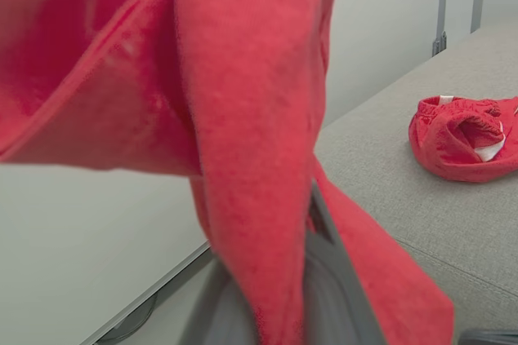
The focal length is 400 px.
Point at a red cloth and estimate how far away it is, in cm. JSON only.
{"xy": [474, 139], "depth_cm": 46.6}
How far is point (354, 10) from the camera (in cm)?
104.9
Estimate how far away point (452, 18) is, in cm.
145.9
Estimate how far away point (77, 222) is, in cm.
63.9
